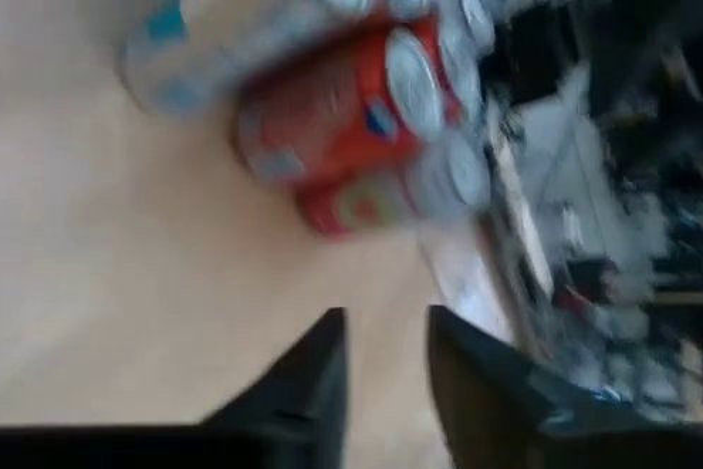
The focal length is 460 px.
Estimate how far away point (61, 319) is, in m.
0.21
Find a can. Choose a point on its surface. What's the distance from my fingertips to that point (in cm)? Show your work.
Where the fingertips would meet: pixel (381, 330), depth ~ 10.9 cm
Can: pixel (344, 120), depth ~ 23.9 cm
Ahead = object depth - fingertip depth = 23.9 - 10.9 = 13.0 cm
Right of the fingertips ~ -0.7 cm
Down from the fingertips ~ -8.7 cm
Total distance = sqrt(ahead**2 + right**2 + down**2) = sqrt(13.0**2 + (-0.7)**2 + (-8.7)**2) = 15.7 cm
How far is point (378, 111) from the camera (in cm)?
23.0
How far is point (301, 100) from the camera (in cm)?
25.5
